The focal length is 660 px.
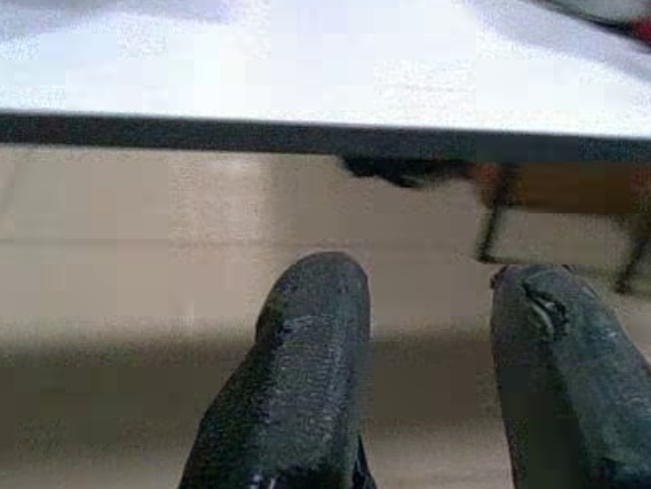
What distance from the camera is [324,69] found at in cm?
33.2

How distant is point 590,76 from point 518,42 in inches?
2.02

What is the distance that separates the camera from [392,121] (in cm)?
29.7

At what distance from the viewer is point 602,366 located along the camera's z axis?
6.4 centimetres

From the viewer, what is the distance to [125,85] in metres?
0.29

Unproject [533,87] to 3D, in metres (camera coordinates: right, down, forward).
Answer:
(0.112, -0.085, 0.342)

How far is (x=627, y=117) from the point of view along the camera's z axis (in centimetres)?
32.5

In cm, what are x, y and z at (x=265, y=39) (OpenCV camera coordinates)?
(-3.2, -11.1, 35.4)

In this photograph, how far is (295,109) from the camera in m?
0.29

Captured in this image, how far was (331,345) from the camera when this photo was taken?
0.07 m

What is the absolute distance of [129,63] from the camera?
1.030 ft

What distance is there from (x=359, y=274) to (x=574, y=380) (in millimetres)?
33

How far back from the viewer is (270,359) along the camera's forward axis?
6.8 centimetres

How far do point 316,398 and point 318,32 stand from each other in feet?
1.10

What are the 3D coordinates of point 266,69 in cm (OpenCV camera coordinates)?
(-2.9, -8.6, 32.4)
